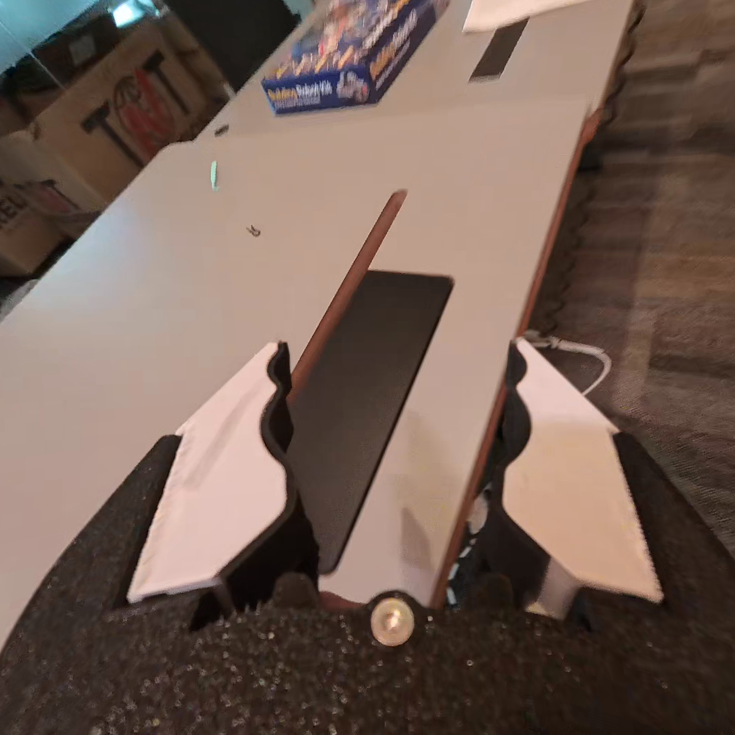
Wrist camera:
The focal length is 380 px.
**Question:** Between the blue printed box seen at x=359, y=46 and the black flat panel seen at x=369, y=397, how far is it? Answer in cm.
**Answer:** 62.3 cm

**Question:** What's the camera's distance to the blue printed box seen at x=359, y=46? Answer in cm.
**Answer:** 62.5 cm

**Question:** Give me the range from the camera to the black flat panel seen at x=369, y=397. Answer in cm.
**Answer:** 30.6 cm

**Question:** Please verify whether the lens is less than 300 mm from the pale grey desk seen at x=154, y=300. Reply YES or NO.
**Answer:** NO

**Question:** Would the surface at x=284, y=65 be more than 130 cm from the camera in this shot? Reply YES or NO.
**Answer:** NO

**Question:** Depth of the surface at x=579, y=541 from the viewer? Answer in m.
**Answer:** 0.061 m

